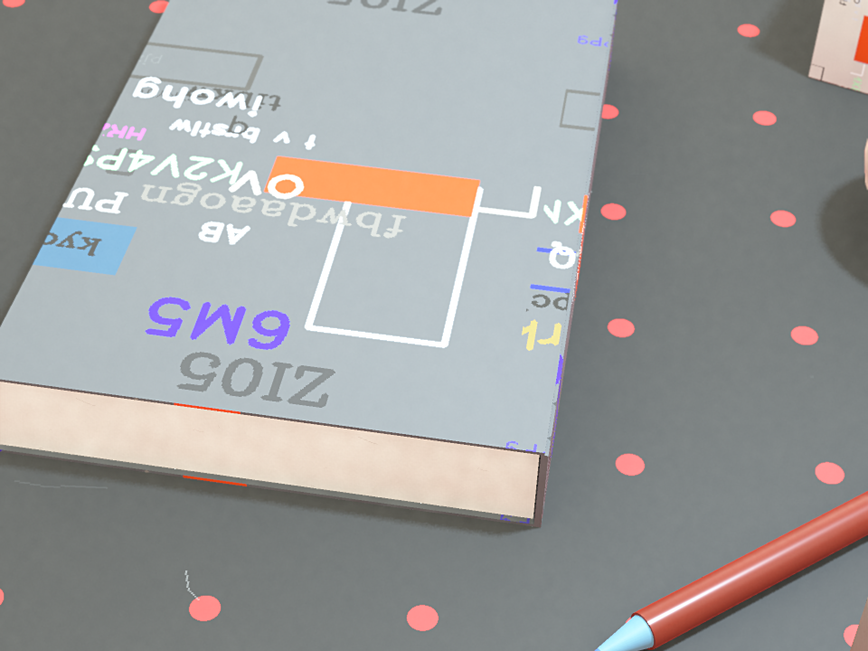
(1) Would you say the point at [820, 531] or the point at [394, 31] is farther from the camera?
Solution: The point at [394, 31]
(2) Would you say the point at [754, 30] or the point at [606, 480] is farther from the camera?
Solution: The point at [754, 30]
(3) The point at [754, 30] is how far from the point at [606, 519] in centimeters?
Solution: 26.1 centimeters
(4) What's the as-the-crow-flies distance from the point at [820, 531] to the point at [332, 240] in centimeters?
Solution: 16.7 centimeters
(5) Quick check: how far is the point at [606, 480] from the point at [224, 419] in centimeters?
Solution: 11.0 centimeters
